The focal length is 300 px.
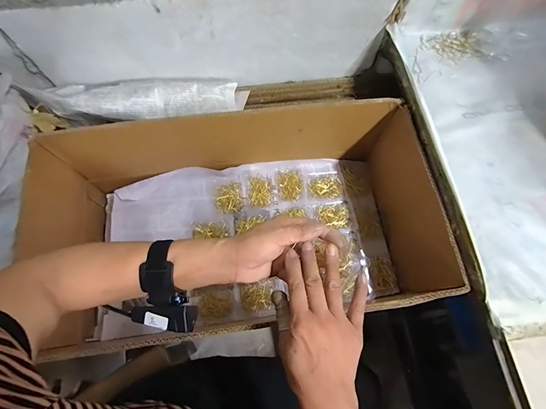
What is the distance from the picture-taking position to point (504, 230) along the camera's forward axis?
410 mm

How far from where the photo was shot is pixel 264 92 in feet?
1.983

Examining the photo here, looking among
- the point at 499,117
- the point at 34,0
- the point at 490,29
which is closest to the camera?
the point at 34,0

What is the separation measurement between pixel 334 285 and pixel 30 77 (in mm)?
612

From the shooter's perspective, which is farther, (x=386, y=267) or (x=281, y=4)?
(x=386, y=267)

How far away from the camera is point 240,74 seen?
22.17 inches

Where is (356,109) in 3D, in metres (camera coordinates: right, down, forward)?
(0.143, -0.162, 0.513)

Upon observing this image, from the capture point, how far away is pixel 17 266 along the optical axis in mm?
295

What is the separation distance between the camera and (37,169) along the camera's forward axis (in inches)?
18.07

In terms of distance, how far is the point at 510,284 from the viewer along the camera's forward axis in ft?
1.273

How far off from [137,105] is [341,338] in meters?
0.478

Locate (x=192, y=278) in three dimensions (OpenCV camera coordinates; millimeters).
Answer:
(-91, 84, 333)

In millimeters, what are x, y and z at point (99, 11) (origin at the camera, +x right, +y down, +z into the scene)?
(-249, -276, 428)

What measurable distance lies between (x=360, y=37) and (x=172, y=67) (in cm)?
34.0

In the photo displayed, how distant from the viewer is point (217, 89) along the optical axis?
21.36 inches

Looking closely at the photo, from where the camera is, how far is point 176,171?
61.3 centimetres

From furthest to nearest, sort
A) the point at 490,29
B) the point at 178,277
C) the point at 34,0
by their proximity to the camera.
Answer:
the point at 490,29
the point at 34,0
the point at 178,277

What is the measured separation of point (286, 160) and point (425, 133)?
0.921ft

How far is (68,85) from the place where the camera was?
53.0 centimetres

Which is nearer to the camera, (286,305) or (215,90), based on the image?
(286,305)

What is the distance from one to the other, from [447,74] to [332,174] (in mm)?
267

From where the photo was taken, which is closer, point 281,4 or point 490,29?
point 281,4

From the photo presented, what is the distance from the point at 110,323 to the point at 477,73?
0.751 meters
